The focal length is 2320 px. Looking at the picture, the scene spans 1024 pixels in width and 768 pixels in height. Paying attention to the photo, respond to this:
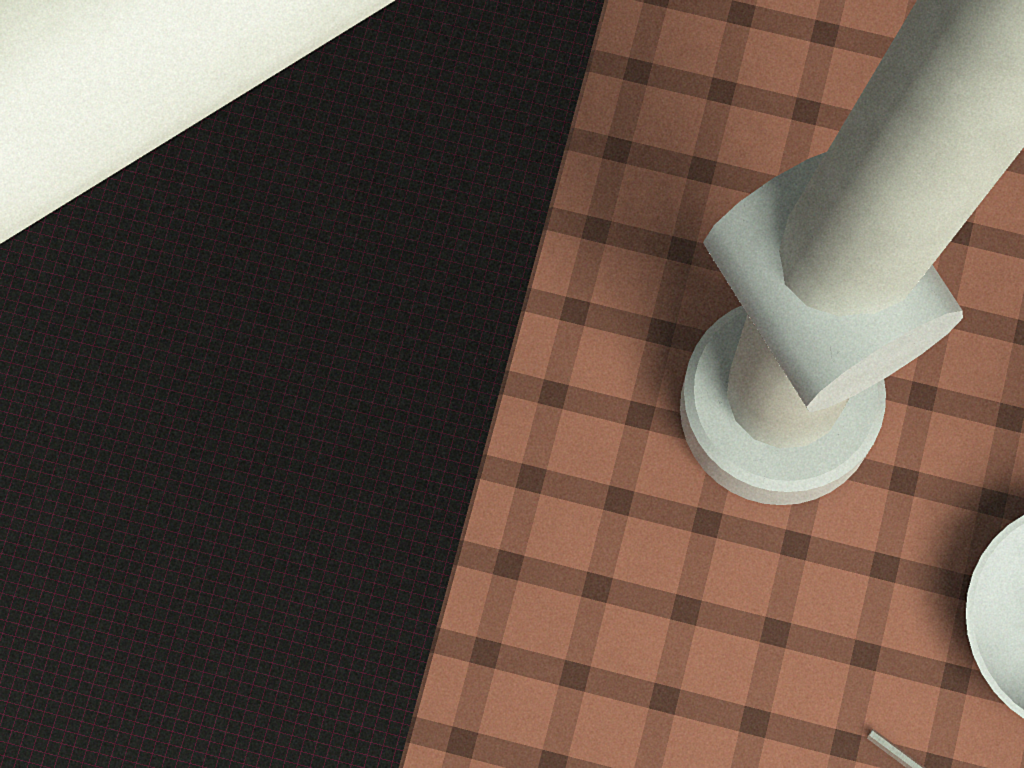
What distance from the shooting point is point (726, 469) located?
3.268 ft

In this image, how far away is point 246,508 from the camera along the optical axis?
194.4 centimetres

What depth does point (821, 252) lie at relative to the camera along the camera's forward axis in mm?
785

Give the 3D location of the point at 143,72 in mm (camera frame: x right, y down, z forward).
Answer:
(-54, -46, 343)

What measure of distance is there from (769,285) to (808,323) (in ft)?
0.067

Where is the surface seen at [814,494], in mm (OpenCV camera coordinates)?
(131, 48, 1009)

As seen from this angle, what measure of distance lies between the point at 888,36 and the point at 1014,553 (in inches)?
9.89

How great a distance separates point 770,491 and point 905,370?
94mm

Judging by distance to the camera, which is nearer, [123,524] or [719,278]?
[719,278]

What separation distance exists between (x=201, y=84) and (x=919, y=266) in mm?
463

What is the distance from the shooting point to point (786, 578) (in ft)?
3.333

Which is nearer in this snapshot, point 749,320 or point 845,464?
point 749,320

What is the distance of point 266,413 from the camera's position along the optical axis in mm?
1965

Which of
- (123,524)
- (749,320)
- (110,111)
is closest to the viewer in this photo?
(110,111)

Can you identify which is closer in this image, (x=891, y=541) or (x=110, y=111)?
(x=110, y=111)

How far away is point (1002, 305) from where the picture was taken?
1047 mm

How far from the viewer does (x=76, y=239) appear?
2.007 m

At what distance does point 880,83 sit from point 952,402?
0.361 meters

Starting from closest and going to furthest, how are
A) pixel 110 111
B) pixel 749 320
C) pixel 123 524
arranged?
pixel 110 111, pixel 749 320, pixel 123 524

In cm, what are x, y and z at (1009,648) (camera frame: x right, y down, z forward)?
(21.4, 11.4, 100.1)

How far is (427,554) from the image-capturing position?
76.11 inches

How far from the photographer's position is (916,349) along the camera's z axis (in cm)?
85.2

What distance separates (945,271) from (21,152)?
757mm
